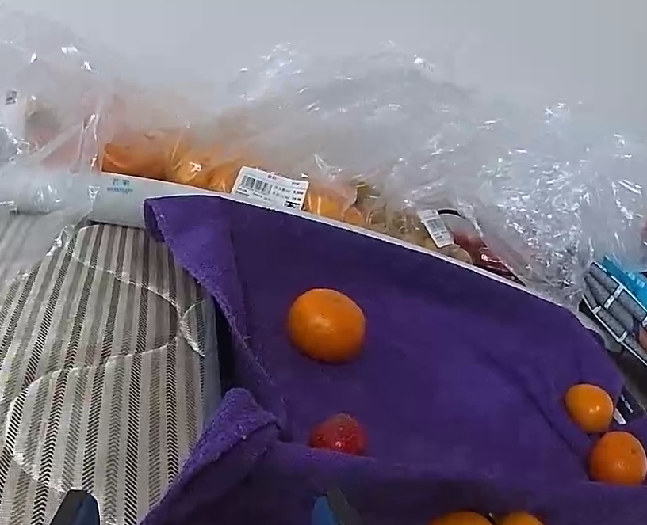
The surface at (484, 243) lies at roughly 43.4 centimeters from the camera.
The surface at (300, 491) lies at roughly 14.3 centimeters from the camera.
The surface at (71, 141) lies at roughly 24.4 centimeters from the camera.
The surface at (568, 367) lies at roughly 36.8 centimeters from the camera.
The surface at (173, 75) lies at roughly 41.0 centimeters from the camera.
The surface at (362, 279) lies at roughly 33.6 centimeters from the camera.
